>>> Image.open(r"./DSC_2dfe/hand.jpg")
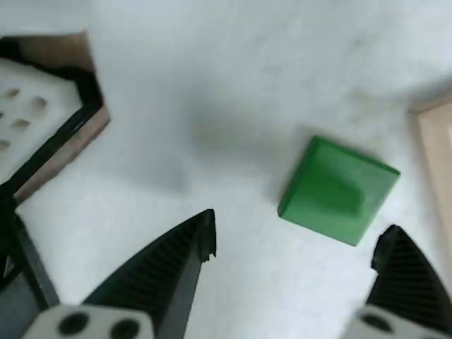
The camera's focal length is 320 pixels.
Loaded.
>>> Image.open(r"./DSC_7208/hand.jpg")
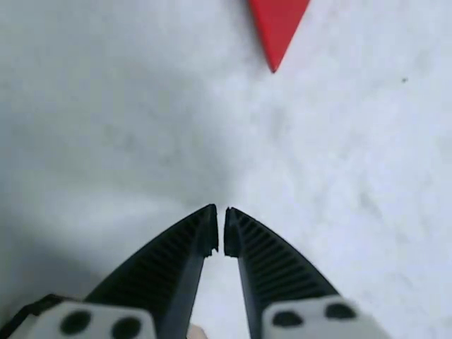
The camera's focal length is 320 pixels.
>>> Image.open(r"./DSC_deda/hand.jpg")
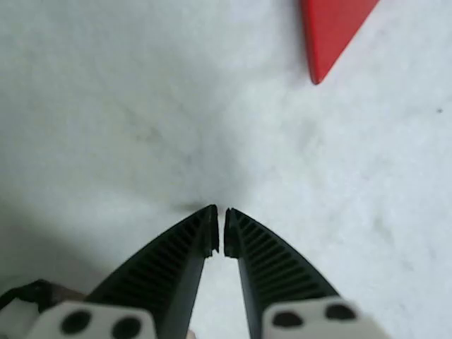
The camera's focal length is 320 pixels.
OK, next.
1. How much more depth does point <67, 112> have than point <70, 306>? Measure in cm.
Something like 3.4 cm.
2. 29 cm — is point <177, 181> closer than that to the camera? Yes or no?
Yes.
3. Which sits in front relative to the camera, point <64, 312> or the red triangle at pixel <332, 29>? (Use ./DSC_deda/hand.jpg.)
Point <64, 312>, by the look of it.
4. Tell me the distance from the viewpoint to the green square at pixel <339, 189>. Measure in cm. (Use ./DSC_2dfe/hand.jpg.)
I'd say 12.3 cm.
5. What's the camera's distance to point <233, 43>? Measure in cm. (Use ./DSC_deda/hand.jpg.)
The camera is 10.3 cm from point <233, 43>.
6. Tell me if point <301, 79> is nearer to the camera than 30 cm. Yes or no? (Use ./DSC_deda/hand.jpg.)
Yes.
